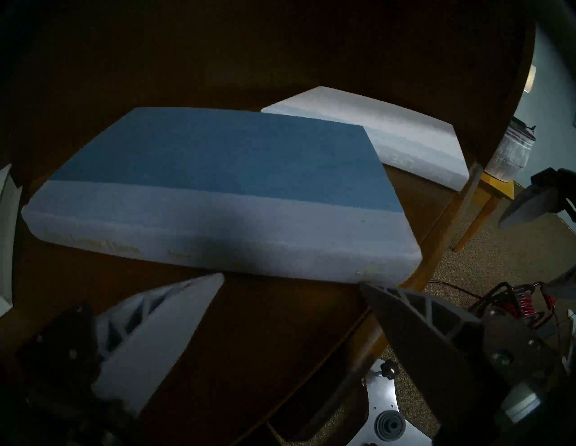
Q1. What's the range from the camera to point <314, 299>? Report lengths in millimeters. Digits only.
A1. 115

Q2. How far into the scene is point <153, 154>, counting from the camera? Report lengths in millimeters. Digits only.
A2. 140

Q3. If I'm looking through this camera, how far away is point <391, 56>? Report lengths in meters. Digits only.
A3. 0.329

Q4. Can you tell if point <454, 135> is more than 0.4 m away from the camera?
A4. No

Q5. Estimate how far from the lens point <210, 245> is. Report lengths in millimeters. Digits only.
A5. 106

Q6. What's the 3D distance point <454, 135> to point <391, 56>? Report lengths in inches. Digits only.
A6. 7.2

